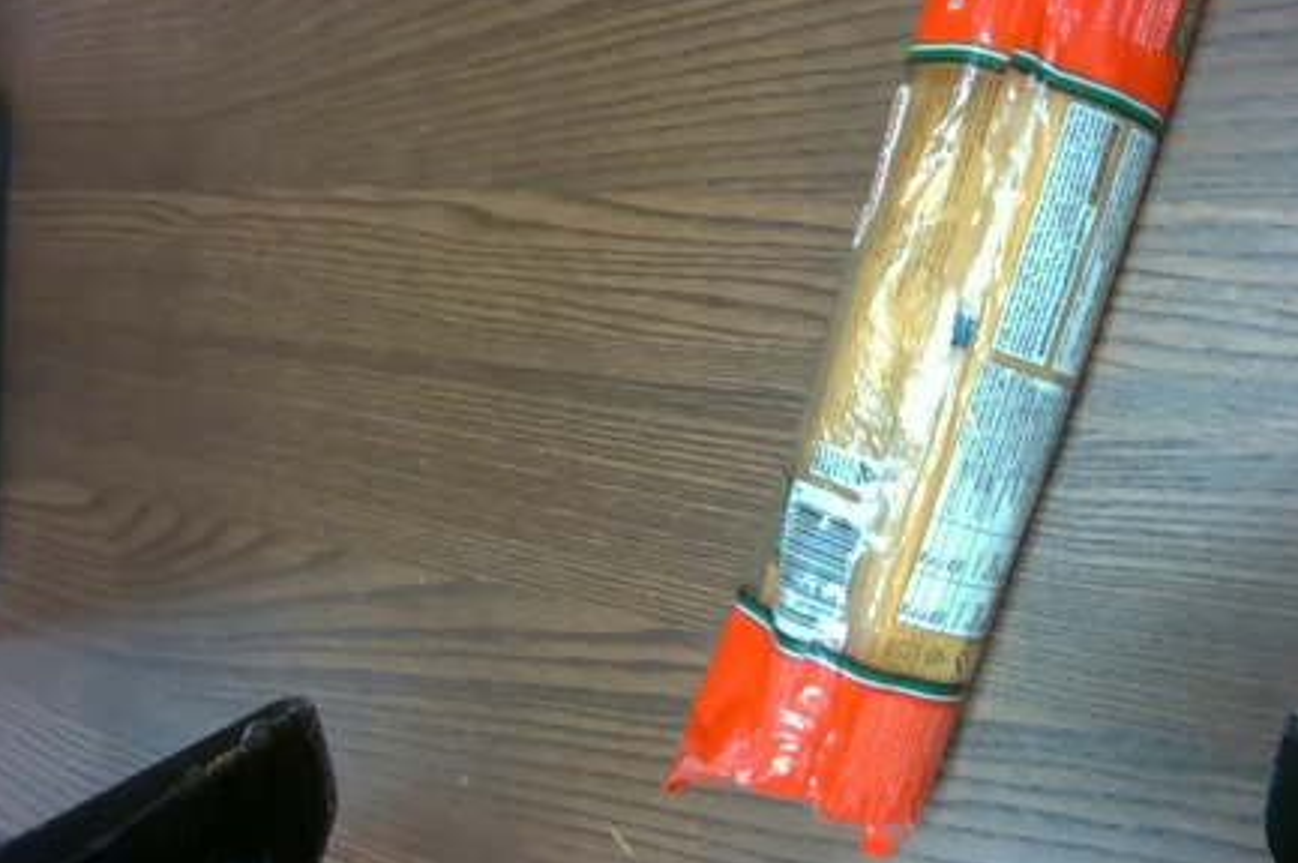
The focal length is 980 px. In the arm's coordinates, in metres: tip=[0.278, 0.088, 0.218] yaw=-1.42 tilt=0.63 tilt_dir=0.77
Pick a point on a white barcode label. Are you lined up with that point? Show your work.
White barcode label: at (819, 543)
Where the gripper would land if lowered straight down: (1083, 559)
Gap right in the picture ~ -0.071 m
Gap up in the picture ~ 0.006 m
Picture right, in the arm's axes = (cos(yaw), sin(yaw)) = (cos(-1.42), sin(-1.42)) = (0.150, -0.989)
Picture up, in the arm's axes = (-sin(yaw), cos(yaw)) = (0.989, 0.150)
Move = gap right * picture right + gap up * picture up = -0.071 * (0.150, -0.989) + 0.006 * (0.989, 0.150) = (-0.005, 0.071) m
New position = tip + move = (0.278, 0.088) + (-0.005, 0.071) = (0.273, 0.159) m
Length of the move = sqrt((-0.005)**2 + 0.071**2) = 0.071 m
Lined up (within 0.02 m)? 0.071 >= 0.02, so no
